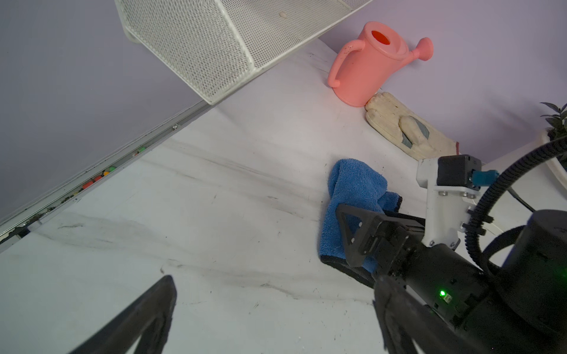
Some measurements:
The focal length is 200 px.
Question: camera to the blue rag located at 357,185 distance pls
A. 8.3 centimetres
B. 12.8 centimetres
C. 29.9 centimetres
D. 19.5 centimetres
Answer: C

Question: For the blue rag located at 357,185, what's the left/right correction for the gripper?
A. left by 11.8 centimetres
B. right by 11.8 centimetres
Answer: B

